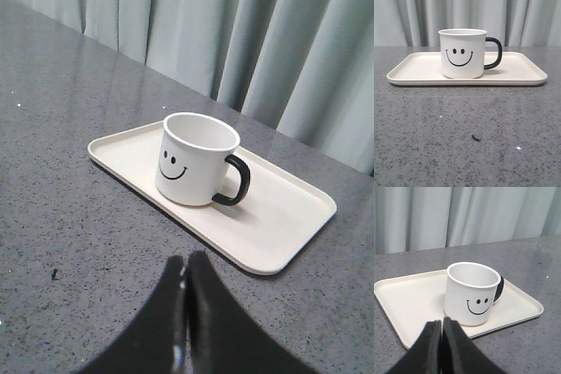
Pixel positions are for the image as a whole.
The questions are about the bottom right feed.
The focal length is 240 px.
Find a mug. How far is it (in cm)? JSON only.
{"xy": [471, 293], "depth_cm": 38.1}
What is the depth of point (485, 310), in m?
0.408
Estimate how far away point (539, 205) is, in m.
0.900
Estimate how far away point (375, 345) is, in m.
0.361
